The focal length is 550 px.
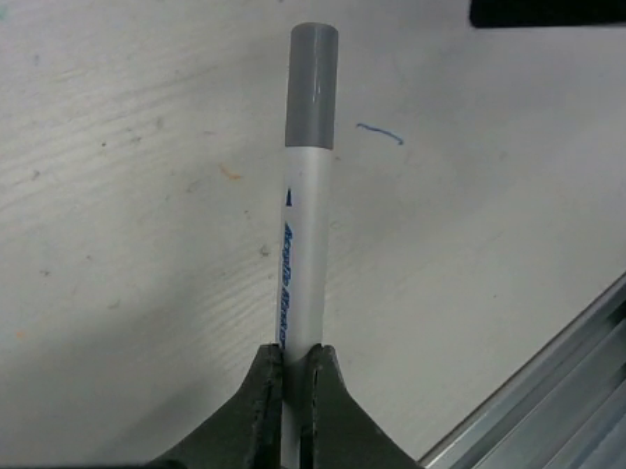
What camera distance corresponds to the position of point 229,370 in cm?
20.1

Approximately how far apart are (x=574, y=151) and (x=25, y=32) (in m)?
0.26

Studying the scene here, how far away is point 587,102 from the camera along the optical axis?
30.2 centimetres

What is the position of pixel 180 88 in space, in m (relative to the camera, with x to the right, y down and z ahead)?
(-0.048, -0.053, 0.203)

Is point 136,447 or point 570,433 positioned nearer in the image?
point 136,447

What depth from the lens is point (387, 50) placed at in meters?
0.24

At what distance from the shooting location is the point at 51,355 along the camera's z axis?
17.7 centimetres

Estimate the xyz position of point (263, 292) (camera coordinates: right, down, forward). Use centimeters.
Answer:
(-1.9, 2.2, 21.0)

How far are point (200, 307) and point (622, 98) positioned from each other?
27.4 centimetres

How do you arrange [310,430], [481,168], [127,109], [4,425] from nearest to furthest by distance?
[310,430] < [4,425] < [127,109] < [481,168]

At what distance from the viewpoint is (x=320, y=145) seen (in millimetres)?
138

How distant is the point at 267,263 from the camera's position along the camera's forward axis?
0.21 meters

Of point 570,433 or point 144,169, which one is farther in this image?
point 570,433

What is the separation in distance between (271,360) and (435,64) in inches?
7.10

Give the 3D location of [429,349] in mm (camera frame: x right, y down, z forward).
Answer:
(53, 52, 241)

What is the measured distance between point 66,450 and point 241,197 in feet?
0.34

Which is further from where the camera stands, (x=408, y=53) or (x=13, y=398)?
(x=408, y=53)

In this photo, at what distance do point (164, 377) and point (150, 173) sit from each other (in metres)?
0.07

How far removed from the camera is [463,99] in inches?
10.30

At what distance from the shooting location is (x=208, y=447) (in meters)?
0.08

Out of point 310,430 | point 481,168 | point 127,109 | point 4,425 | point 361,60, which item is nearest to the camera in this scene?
point 310,430

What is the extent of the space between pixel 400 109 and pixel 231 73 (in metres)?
0.08

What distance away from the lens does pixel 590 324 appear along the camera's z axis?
285 mm
